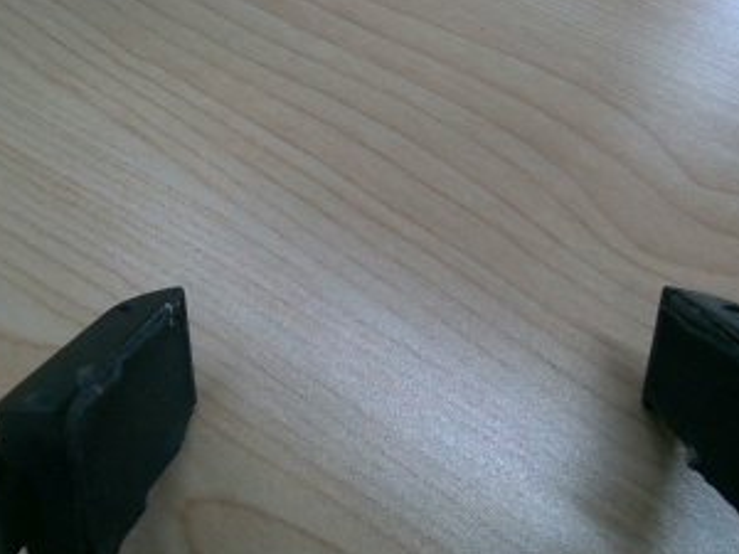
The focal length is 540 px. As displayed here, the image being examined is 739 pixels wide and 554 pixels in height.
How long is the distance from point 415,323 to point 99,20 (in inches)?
5.06

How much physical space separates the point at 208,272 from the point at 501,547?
7.7 centimetres

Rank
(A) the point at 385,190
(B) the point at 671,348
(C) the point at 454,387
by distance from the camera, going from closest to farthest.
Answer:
(B) the point at 671,348, (C) the point at 454,387, (A) the point at 385,190

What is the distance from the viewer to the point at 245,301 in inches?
4.35

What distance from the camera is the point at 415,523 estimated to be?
9.0 centimetres

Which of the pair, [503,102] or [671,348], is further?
[503,102]

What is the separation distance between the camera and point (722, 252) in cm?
11.5

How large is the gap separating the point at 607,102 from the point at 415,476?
0.344 ft

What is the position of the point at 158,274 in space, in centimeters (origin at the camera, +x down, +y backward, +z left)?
(-0.1, -11.4, 4.5)

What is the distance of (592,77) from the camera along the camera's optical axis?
141 mm

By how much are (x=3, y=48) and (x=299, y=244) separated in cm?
10.8

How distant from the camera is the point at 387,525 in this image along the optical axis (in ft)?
0.297

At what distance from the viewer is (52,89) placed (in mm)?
140

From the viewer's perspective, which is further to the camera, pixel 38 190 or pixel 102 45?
pixel 102 45

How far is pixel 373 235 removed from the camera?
11.8 cm

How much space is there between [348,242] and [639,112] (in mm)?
82

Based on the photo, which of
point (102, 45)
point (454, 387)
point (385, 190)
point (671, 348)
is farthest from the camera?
point (102, 45)

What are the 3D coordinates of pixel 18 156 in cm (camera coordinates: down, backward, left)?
(-2.9, -12.9, 8.5)

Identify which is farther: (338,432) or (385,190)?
(385,190)

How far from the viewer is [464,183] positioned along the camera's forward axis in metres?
0.124

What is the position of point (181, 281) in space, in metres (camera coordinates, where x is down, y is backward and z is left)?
(0.001, -0.113, 0.040)

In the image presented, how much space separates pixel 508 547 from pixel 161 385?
6.2cm

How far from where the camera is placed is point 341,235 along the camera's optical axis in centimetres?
11.8
